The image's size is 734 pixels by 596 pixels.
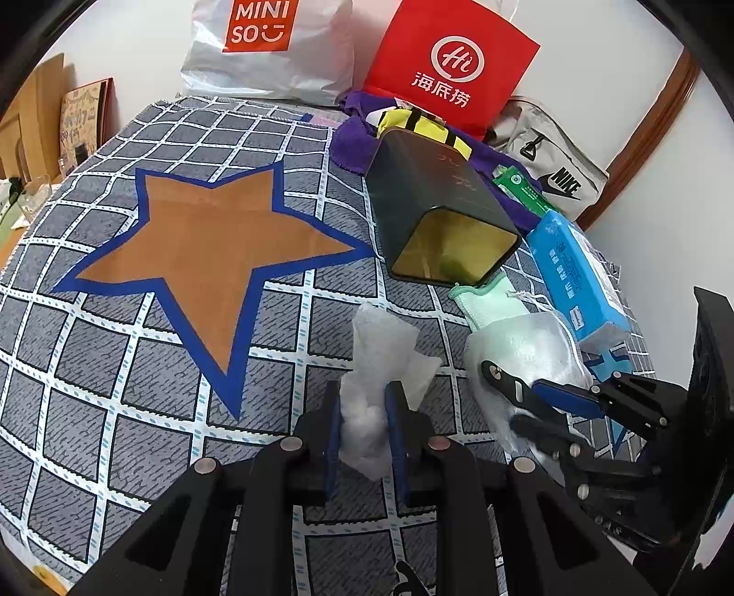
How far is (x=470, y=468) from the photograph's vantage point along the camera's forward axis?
0.07 m

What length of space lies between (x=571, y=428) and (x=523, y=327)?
0.10m

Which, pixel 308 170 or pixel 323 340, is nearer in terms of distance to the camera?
pixel 323 340

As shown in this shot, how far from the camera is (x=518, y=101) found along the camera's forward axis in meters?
0.34

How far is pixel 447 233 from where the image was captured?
5.96 inches

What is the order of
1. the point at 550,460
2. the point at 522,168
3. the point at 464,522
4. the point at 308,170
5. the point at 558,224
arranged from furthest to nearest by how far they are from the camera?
the point at 522,168, the point at 558,224, the point at 308,170, the point at 550,460, the point at 464,522

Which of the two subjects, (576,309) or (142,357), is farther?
(576,309)

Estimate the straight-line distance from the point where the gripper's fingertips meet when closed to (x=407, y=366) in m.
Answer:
0.03

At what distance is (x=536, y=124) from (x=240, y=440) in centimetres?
61.4

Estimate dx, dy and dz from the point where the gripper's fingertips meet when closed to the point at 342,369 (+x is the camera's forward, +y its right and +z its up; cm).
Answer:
(0.4, -0.9, 1.0)

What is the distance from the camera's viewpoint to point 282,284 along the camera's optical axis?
14.7cm

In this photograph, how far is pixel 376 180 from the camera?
0.20 meters

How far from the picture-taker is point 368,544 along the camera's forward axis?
0.298ft

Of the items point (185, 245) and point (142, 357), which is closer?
point (142, 357)

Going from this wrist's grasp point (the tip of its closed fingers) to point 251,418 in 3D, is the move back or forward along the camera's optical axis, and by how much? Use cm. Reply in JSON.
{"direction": "back", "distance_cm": 2.3}

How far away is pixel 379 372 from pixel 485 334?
8.7 centimetres

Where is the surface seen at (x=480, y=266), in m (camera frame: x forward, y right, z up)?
(0.181, 0.082, 0.036)

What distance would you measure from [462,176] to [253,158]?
17.3 cm

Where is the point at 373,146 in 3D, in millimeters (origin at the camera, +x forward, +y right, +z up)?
(216, 10, 152)

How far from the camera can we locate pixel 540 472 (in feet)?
0.20

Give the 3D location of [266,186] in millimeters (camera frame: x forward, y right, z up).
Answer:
(183, -70, 97)

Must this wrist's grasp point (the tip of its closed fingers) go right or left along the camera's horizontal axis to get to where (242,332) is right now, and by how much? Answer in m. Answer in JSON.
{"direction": "left", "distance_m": 0.056}

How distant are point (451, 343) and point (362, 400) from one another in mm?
77

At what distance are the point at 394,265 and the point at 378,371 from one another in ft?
0.24

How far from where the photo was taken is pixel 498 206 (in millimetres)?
165

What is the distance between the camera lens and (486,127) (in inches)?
14.61

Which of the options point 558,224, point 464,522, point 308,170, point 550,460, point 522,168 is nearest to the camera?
point 464,522
